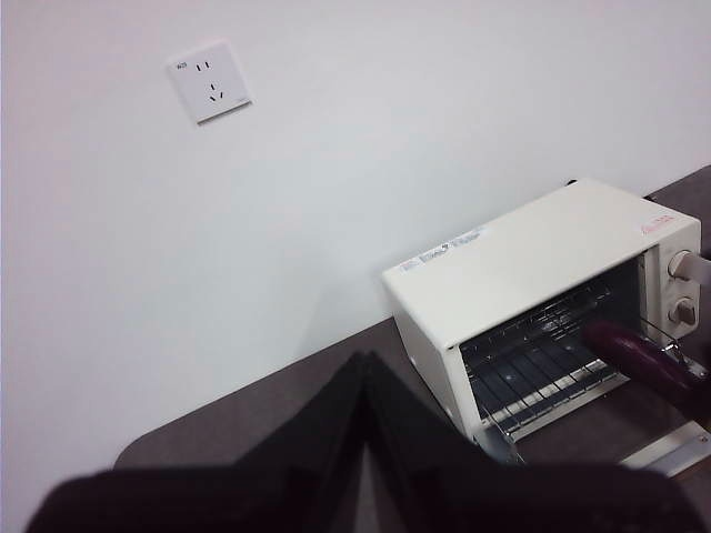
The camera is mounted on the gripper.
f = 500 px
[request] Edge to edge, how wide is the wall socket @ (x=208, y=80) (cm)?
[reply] 8.6cm
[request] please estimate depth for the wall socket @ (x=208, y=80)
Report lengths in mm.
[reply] 720mm
